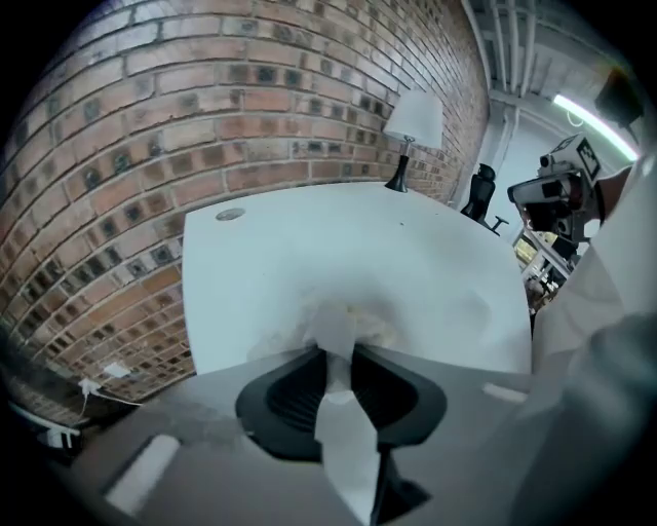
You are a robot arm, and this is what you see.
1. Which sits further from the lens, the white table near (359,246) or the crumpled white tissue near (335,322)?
the white table
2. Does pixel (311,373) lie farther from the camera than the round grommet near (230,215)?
no
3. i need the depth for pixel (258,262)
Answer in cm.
approx. 17.4 centimetres
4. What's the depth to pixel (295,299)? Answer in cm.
approx. 14.3 centimetres
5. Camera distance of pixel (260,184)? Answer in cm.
approx. 34.9 centimetres
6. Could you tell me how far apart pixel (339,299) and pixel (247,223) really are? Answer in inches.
approx. 8.0 inches
